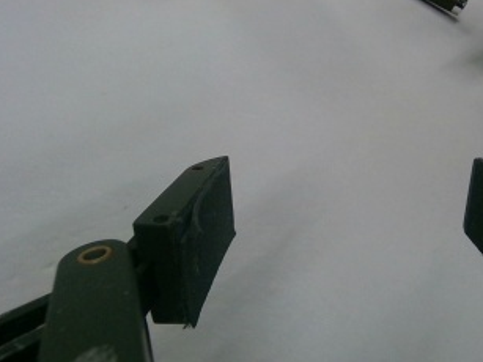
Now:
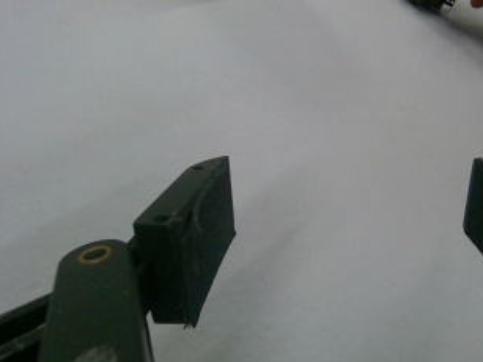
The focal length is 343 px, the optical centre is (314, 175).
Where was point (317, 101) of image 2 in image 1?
[328, 91]
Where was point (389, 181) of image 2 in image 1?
[394, 169]
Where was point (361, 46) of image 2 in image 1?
[372, 43]
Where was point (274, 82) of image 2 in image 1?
[288, 72]
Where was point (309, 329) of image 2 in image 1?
[313, 296]
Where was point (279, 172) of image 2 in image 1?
[290, 154]
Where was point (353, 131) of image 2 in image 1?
[361, 121]
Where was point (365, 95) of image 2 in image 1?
[375, 88]
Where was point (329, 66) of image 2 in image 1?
[341, 60]
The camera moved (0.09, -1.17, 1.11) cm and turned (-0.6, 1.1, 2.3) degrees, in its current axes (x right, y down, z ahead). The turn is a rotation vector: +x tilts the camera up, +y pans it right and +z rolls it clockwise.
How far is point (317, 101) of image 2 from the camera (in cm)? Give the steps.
In image 1: (328, 91)
Lens distortion: small
Corrected for the turn = (328, 91) rotated by (0.6, -1.1, -2.3) degrees = (318, 87)
Disparity in y = 87 − 101 = -14 px
Pixels from centre = 87 − 175 = -88 px
Depth = (focal length × move down − pixels from centre × move ahead) / disparity = (343 × (-1.17) − (-88) × 1.11) / (-14) = (-401.31 − (-97.68)) / (-14) = -303.63 / (-14) = 21.7 cm
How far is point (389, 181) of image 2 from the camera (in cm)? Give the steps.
In image 1: (394, 169)
Lens distortion: small
Corrected for the turn = (394, 169) rotated by (0.6, -1.1, -2.3) degrees = (387, 162)
Disparity in y = 162 − 181 = -19 px
Pixels from centre = 162 − 175 = -13 px
Depth = (focal length × move down − pixels from centre × move ahead) / disparity = (343 × (-1.17) − (-13) × 1.11) / (-19) = (-401.31 − (-14.43)) / (-19) = -386.88 / (-19) = 20.4 cm
